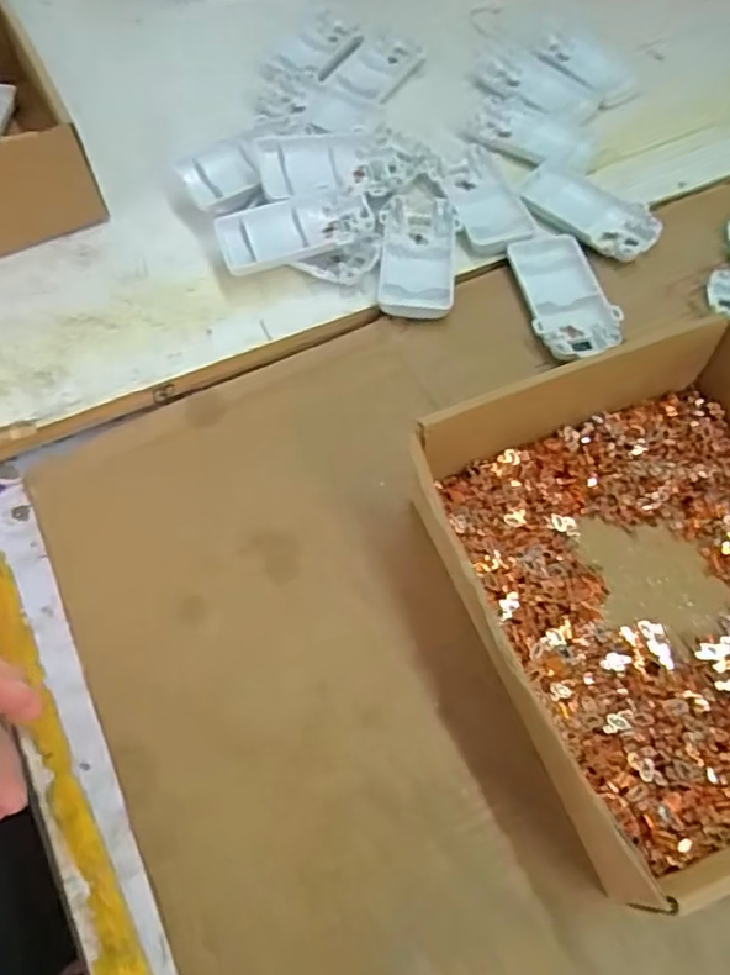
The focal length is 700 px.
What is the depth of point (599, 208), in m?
0.463
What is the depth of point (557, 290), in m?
0.425
